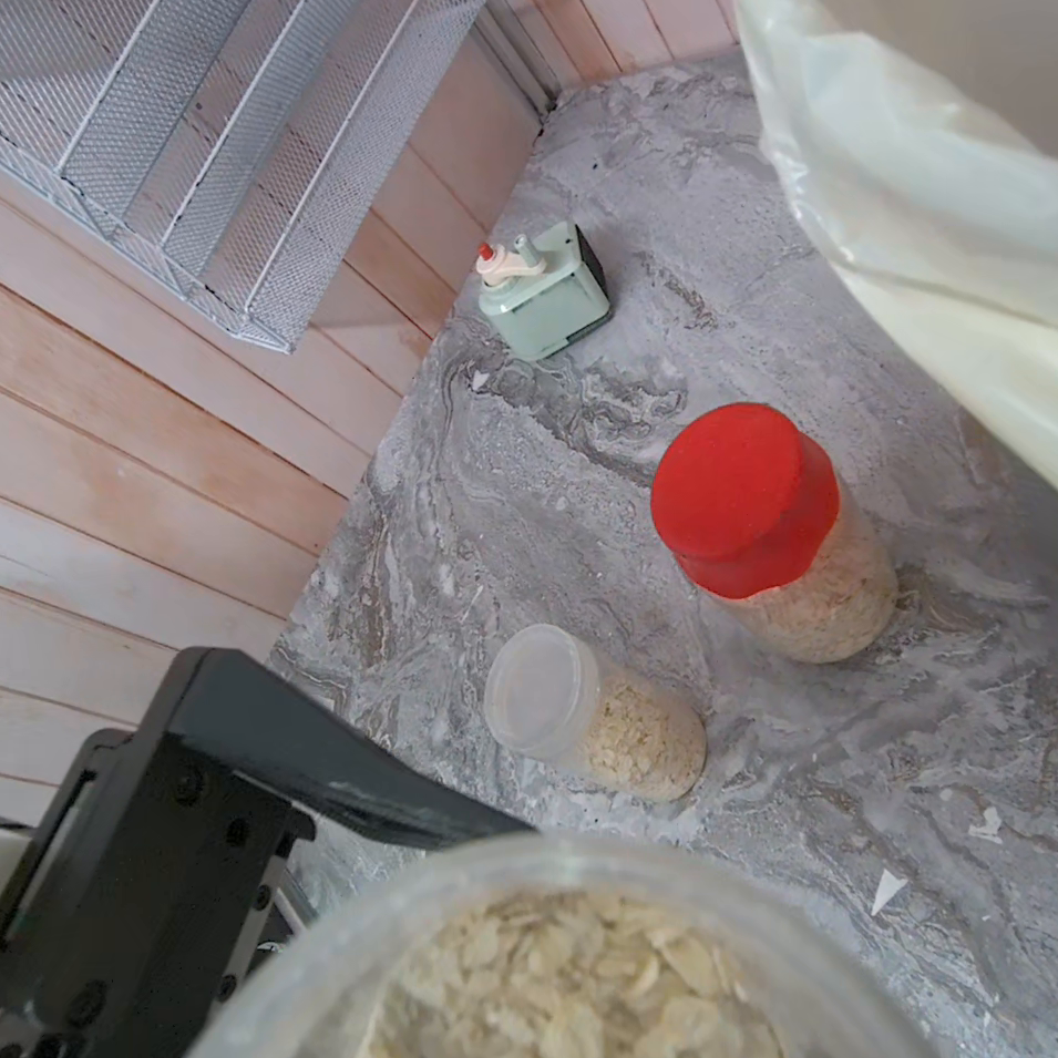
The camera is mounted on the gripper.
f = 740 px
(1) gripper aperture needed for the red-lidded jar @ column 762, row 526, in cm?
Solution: Roughly 7 centimetres.
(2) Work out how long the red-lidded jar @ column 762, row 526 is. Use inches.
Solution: Roughly 5 inches.
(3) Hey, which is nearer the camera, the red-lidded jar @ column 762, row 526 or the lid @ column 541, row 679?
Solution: Should be the red-lidded jar.
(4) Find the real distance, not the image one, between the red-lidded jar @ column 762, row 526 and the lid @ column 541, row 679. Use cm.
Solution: Straight line: 12 centimetres.
